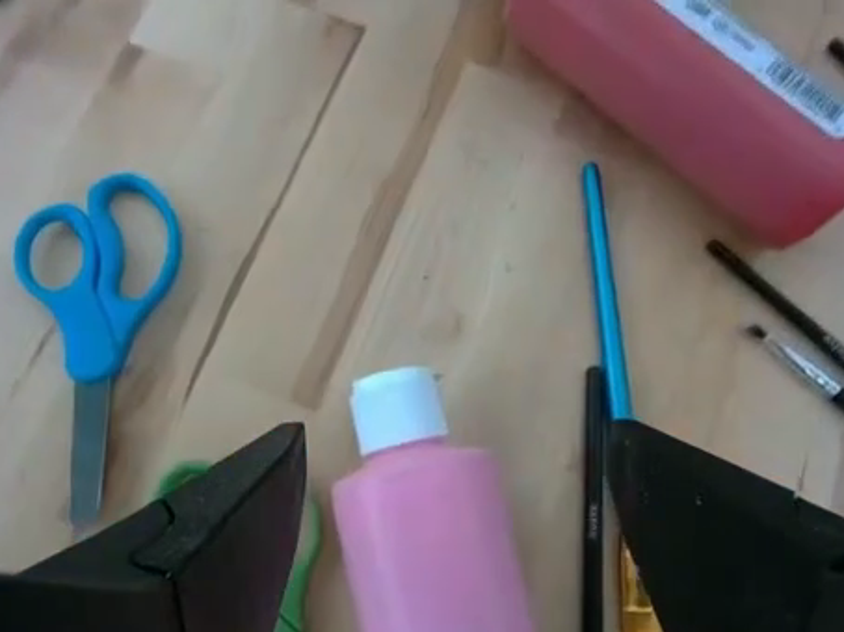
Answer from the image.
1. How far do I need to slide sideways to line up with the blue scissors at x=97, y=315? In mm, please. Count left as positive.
+116
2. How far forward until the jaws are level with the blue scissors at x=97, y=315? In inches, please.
4
